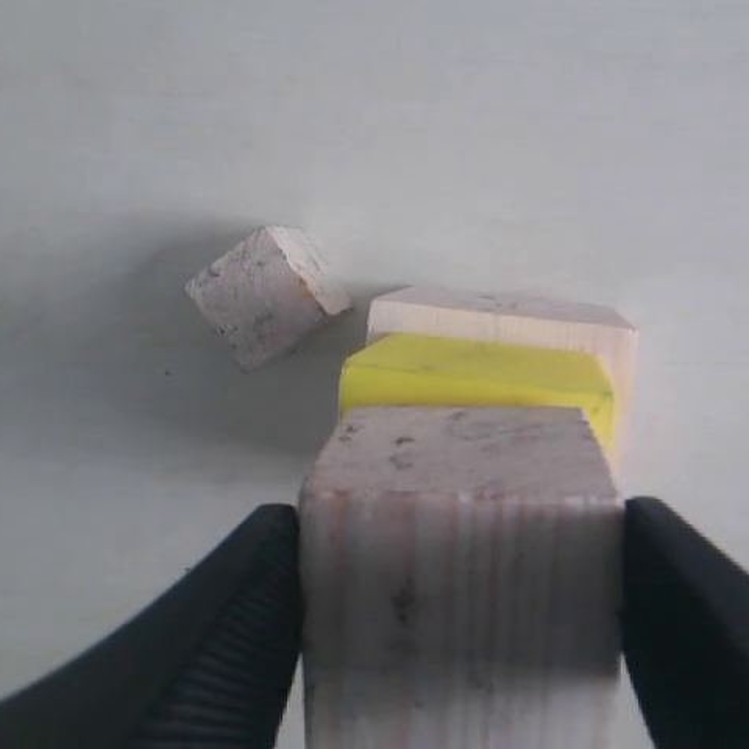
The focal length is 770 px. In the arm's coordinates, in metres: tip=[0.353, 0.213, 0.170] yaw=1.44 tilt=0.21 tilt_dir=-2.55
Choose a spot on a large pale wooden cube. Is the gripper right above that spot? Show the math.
Large pale wooden cube: at (461, 529)
Spot straight below the gripper: (460, 561)
Error right in the image ~ 0.002 m
Error up in the image ~ 0.011 m
Image right, in the arm's axes = (cos(yaw), sin(yaw)) = (cos(1.44), sin(1.44)) = (0.130, 0.991)
Image up, in the arm's axes = (-sin(yaw), cos(yaw)) = (-0.991, 0.130)
Move = error right * image right + error up * image up = 0.002 * (0.130, 0.991) + 0.011 * (-0.991, 0.130) = (-0.011, 0.003) m
Goal = tip + move = (0.353, 0.213) + (-0.011, 0.003) = (0.342, 0.216) m
Length of the move = sqrt((-0.011)**2 + 0.003**2) = 0.011 m
Lined up (within 0.02 m)? 0.011 < 0.02, so yes
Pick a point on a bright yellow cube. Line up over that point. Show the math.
Bright yellow cube: at (406, 370)
Spot straight below the gripper: (460, 561)
Error right in the image ~ -0.018 m
Error up in the image ~ 0.018 m
Image right, in the arm's axes = (cos(yaw), sin(yaw)) = (cos(1.44), sin(1.44)) = (0.130, 0.991)
Image up, in the arm's axes = (-sin(yaw), cos(yaw)) = (-0.991, 0.130)
Move = error right * image right + error up * image up = -0.018 * (0.130, 0.991) + 0.018 * (-0.991, 0.130) = (-0.020, -0.015) m
Goal = tip + move = (0.353, 0.213) + (-0.020, -0.015) = (0.333, 0.198) m
Length of the move = sqrt((-0.020)**2 + (-0.015)**2) = 0.025 m
Already lined up (within 0.02 m)? 0.025 >= 0.02, so no
